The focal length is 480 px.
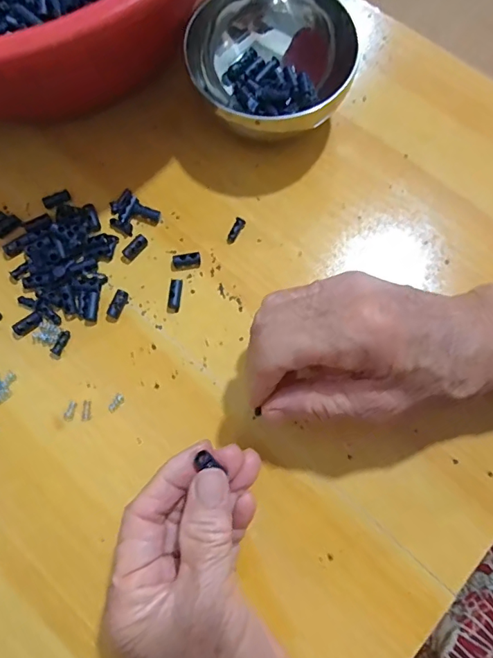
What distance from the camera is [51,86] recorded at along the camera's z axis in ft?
1.131

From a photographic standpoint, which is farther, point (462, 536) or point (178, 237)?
point (178, 237)

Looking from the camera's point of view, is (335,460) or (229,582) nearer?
(229,582)

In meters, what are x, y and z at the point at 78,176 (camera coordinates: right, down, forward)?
(-0.121, -0.109, 0.342)

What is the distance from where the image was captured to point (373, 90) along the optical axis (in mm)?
349

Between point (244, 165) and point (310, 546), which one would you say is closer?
point (310, 546)

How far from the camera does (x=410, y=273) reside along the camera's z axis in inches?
12.35

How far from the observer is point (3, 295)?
31.7cm

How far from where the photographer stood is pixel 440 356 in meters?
0.212

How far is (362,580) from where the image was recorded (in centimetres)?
26.7

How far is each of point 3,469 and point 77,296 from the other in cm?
11.5

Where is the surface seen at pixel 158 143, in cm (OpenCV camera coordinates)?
(-6.4, -13.6, 34.8)

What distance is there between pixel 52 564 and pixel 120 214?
22.2 centimetres

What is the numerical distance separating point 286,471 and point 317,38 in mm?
278

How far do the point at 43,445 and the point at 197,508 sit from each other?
0.412 feet

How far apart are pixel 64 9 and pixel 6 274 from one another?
165 millimetres

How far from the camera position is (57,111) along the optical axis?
0.355 meters

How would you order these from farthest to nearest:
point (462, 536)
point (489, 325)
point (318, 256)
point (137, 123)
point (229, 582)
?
point (137, 123)
point (318, 256)
point (462, 536)
point (489, 325)
point (229, 582)

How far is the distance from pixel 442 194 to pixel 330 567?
0.813ft

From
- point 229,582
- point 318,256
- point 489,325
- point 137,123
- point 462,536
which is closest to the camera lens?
point 229,582

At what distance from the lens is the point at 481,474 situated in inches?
10.97

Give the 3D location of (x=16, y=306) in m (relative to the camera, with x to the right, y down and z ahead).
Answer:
(-0.153, -0.015, 0.316)

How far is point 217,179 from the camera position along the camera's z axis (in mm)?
338
